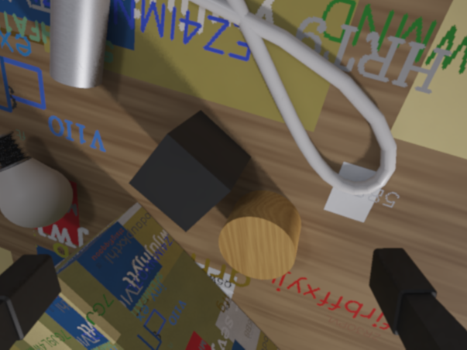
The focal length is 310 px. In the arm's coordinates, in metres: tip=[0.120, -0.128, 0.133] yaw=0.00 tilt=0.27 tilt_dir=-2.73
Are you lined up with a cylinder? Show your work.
Cylinder: at (261, 235)
Where the gripper would land: (263, 165)
Gap right in the picture ≈ 0.004 m
Gap up in the picture ≈ -0.023 m
Picture right, in the arm's axes = (cos(yaw), sin(yaw)) = (cos(0.00), sin(0.00)) = (1.000, 0.000)
Picture up, in the arm's axes = (-sin(yaw), cos(yaw)) = (0.000, 1.000)
Move = gap right · picture right + gap up · picture up = 0.004 · (1.000, 0.000) + (-0.023) · (0.000, 1.000) = (0.004, -0.023) m
New position = tip + move = (0.120, -0.128) + (0.004, -0.023) = (0.124, -0.151) m
Distance to move = √(0.004² + (-0.023)²) = 0.023 m
Lined up (within 0.02 m)? 0.023 ≥ 0.02, so no
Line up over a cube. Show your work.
Cube: at (190, 170)
Where the gripper would land: (263, 165)
Gap right in the picture ≈ -0.022 m
Gap up in the picture ≈ 0.012 m
Picture right, in the arm's axes = (cos(yaw), sin(yaw)) = (cos(0.00), sin(0.00)) = (1.000, 0.000)
Picture up, in the arm's axes = (-sin(yaw), cos(yaw)) = (0.000, 1.000)
Move = gap right · picture right + gap up · picture up = -0.022 · (1.000, 0.000) + 0.012 · (0.000, 1.000) = (-0.022, 0.012) m
New position = tip + move = (0.120, -0.128) + (-0.022, 0.012) = (0.098, -0.116) m
Distance to move = √((-0.022)² + 0.012²) = 0.025 m
Lined up before moving (within 0.02 m)? 0.025 ≥ 0.02, so no
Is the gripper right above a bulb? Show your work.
Bulb: at (28, 185)
Where the gripper would land: (263, 165)
Gap right in the picture ≈ -0.120 m
Gap up in the picture ≈ -0.010 m
Picture right, in the arm's axes = (cos(yaw), sin(yaw)) = (cos(0.00), sin(0.00)) = (1.000, 0.000)
Picture up, in the arm's axes = (-sin(yaw), cos(yaw)) = (0.000, 1.000)
Move = gap right · picture right + gap up · picture up = -0.120 · (1.000, 0.000) + (-0.010) · (0.000, 1.000) = (-0.120, -0.010) m
New position = tip + move = (0.120, -0.128) + (-0.120, -0.010) = (0.000, -0.138) m
Distance to move = √((-0.120)² + (-0.010)²) = 0.120 m
Lined up (within 0.02 m)? 0.120 ≥ 0.02, so no
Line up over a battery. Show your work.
Battery: at (78, 30)
Where the gripper would land: (263, 165)
Gap right in the picture ≈ -0.071 m
Gap up in the picture ≈ 0.063 m
Picture right, in the arm's axes = (cos(yaw), sin(yaw)) = (cos(0.00), sin(0.00)) = (1.000, 0.000)
Picture up, in the arm's axes = (-sin(yaw), cos(yaw)) = (0.000, 1.000)
Move = gap right · picture right + gap up · picture up = -0.071 · (1.000, 0.000) + 0.063 · (0.000, 1.000) = (-0.071, 0.063) m
New position = tip + move = (0.120, -0.128) + (-0.071, 0.063) = (0.049, -0.065) m
Distance to move = √((-0.071)² + 0.063²) = 0.095 m
Lined up before moving (within 0.02 m)? 0.095 ≥ 0.02, so no
